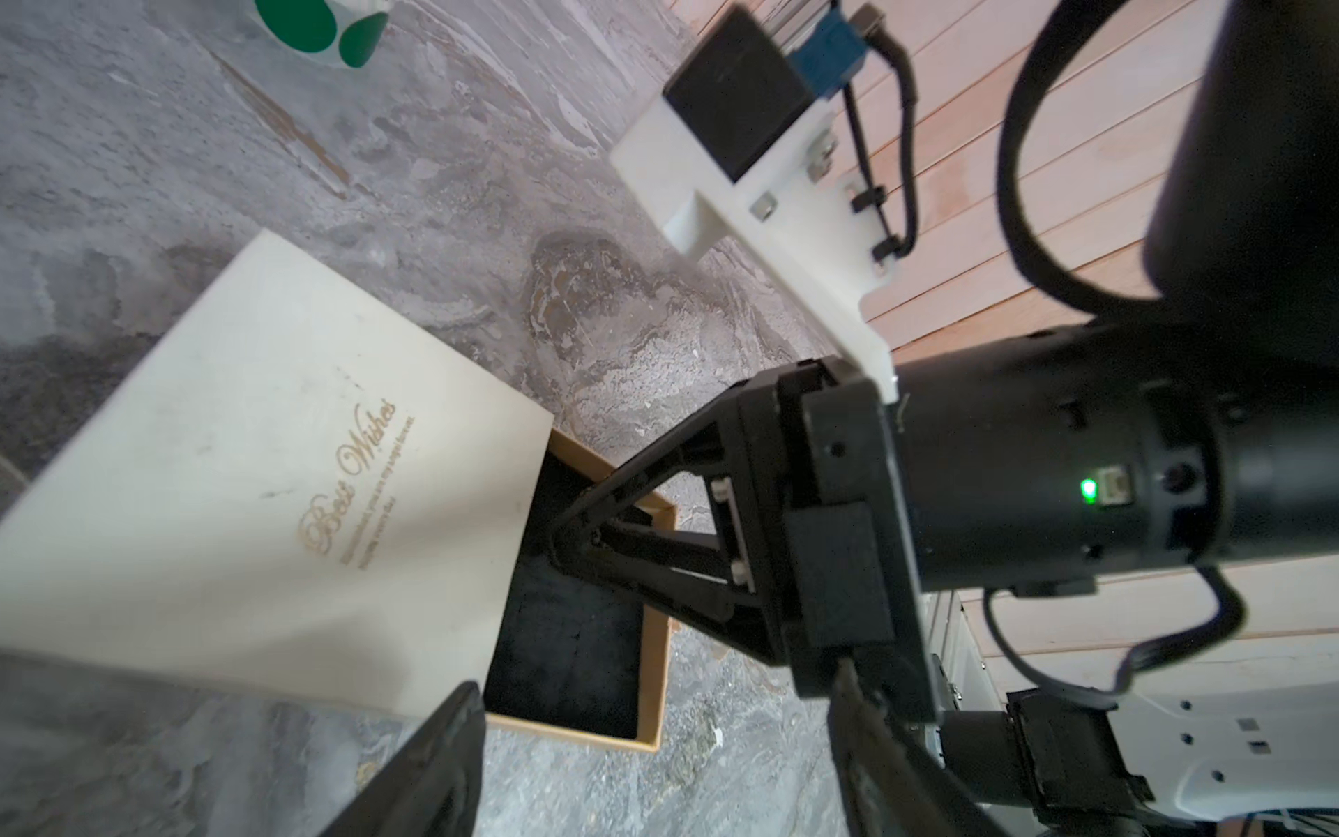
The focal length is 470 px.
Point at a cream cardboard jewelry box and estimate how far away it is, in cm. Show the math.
Pixel: (267, 533)
Endpoints: (220, 686), (332, 271)
Size in the image = √((332 - 220)² + (686 - 271)²) = 430 px
Physical size ≈ 9.2 cm
Distance from the camera = focal length · physical size / size in the image = 470 · 9.2 / 430 = 10.1 cm
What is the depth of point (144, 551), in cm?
8.5
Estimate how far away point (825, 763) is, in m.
0.286
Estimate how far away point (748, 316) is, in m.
0.410
